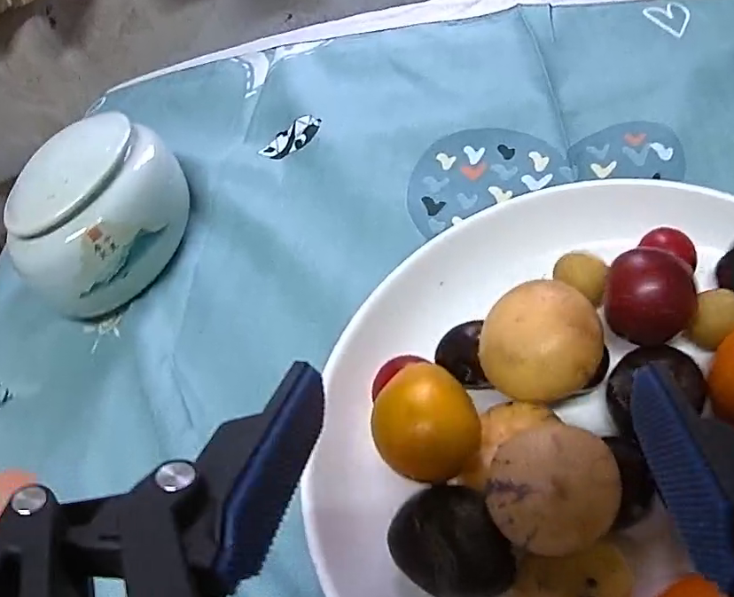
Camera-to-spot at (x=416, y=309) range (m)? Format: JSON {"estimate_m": 0.244}
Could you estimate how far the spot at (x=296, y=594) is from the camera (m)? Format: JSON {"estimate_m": 0.199}
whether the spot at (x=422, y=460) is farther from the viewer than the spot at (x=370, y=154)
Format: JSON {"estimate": false}
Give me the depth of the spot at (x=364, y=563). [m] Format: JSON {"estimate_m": 0.185}
